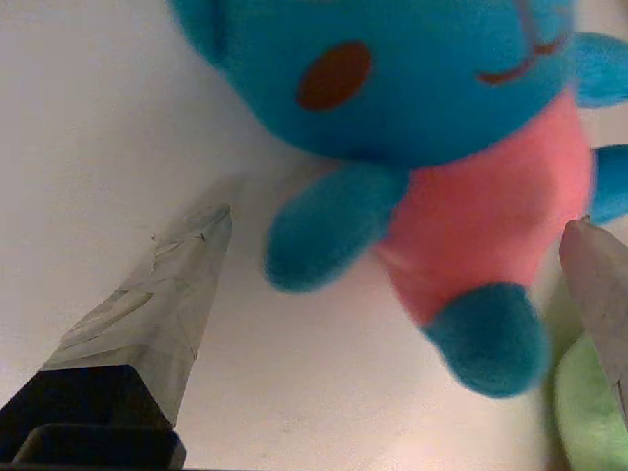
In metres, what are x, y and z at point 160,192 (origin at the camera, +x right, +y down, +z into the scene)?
(-0.047, -0.013, 0.146)

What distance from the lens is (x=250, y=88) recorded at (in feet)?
0.445

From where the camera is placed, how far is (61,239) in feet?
0.434

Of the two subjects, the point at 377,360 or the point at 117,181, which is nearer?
the point at 117,181

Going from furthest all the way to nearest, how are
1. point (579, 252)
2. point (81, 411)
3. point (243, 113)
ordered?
point (243, 113) > point (579, 252) > point (81, 411)

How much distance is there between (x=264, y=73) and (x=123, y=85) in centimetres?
4.5

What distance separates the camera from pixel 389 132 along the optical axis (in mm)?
130

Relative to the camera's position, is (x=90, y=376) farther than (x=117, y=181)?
No

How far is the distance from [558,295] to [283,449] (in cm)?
16.4

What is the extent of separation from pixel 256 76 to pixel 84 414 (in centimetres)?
9.7

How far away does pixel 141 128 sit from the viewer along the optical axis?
144mm

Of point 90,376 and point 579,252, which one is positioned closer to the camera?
point 90,376

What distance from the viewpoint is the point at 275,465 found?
0.157m

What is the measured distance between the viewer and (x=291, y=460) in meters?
0.159

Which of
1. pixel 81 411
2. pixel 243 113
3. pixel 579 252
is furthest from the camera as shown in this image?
pixel 243 113

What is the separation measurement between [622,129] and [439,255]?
0.815 feet

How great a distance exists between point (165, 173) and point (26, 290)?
0.050m

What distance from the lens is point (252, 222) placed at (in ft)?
0.520

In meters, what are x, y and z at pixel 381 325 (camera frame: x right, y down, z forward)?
(0.028, 0.036, 0.181)

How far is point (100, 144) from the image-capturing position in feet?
0.454

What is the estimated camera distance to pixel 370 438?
175mm

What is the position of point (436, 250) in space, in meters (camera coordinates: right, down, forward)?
(0.039, 0.005, 0.141)
